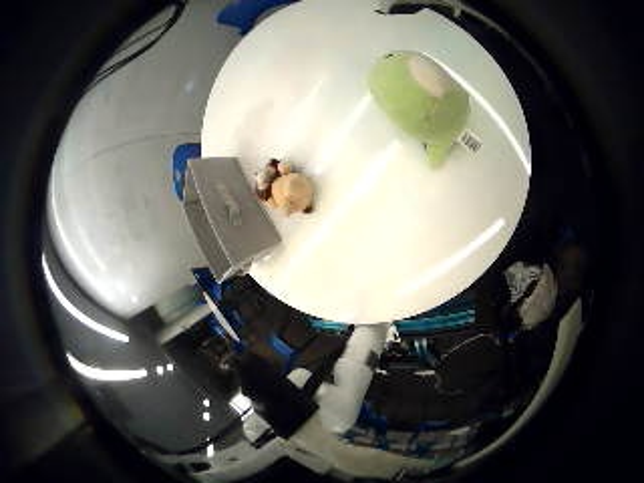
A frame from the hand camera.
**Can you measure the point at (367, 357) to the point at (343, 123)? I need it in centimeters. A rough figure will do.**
49

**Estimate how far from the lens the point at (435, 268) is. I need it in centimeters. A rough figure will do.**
23

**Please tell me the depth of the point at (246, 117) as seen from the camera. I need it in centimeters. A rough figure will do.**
34

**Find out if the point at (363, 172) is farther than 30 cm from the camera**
nope

